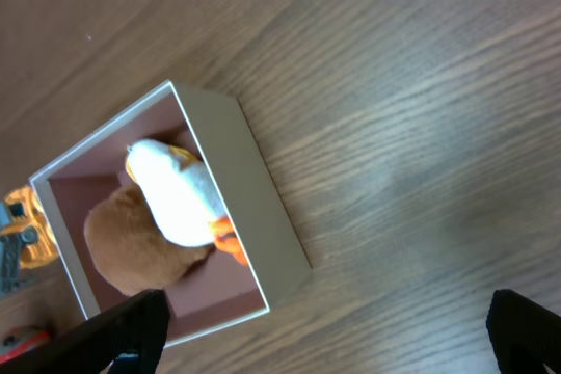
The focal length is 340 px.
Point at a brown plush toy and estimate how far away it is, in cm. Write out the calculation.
Position in the image: (142, 263)
Opposite edges: (93, 209), (177, 279)
Apparent span = √((177 − 93)² + (279 − 209)²) = 109 px
True span ≈ 10.1 cm
Depth = focal length × true span / apparent span = 340 × 10.1 / 109 = 31.5 cm
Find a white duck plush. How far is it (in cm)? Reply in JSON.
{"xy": [170, 175], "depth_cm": 29.5}
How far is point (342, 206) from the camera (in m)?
0.32
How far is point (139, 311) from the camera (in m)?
0.08
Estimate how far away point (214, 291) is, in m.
0.38
